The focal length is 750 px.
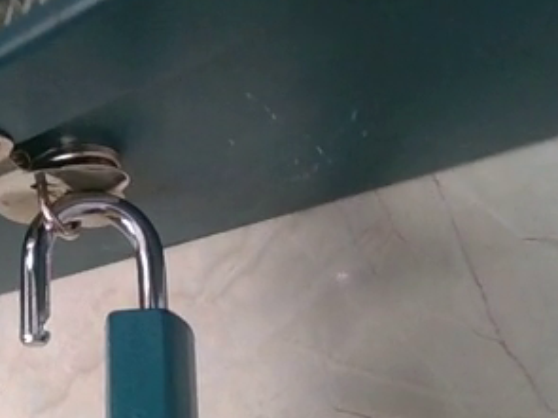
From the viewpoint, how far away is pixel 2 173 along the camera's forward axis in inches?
3.78

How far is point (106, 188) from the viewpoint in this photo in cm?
10.6

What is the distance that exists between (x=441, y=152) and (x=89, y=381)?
3.30 inches

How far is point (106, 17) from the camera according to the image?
70 millimetres

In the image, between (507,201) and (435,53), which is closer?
(435,53)

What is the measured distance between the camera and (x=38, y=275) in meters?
0.100

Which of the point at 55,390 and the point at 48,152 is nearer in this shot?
the point at 48,152

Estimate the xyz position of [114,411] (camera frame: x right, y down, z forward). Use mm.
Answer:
(-20, 25, 88)

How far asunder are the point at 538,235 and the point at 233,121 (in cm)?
4.9

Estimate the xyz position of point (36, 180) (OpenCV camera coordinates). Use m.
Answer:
(-0.033, -0.004, 0.099)

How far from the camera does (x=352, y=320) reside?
0.127m

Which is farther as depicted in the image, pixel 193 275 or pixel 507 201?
pixel 193 275

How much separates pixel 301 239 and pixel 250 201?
13 millimetres

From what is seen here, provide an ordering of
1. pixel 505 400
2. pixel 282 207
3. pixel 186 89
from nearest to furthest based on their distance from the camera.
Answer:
1. pixel 186 89
2. pixel 505 400
3. pixel 282 207

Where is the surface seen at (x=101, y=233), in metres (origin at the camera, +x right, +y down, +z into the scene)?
(-0.033, 0.004, 0.137)

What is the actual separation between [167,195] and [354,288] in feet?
0.115

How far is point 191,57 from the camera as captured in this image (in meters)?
0.080

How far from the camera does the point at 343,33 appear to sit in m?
0.083

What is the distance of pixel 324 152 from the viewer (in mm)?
113

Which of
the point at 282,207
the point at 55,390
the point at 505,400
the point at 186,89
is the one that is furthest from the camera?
the point at 55,390

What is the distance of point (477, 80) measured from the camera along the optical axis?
99mm

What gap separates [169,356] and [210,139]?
3.1 cm
